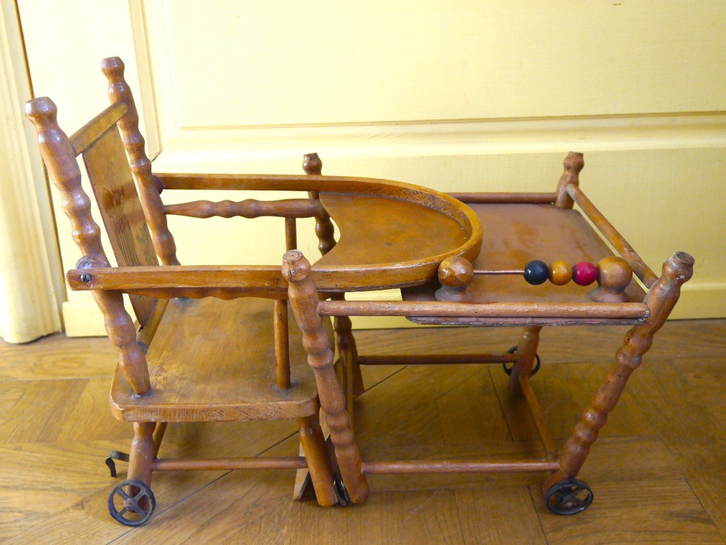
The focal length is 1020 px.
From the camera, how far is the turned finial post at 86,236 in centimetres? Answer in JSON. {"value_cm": 73.3}
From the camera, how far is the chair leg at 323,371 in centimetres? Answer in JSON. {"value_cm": 76.9}
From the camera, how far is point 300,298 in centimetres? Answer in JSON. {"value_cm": 71.8}
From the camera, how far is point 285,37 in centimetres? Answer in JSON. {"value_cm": 98.9}
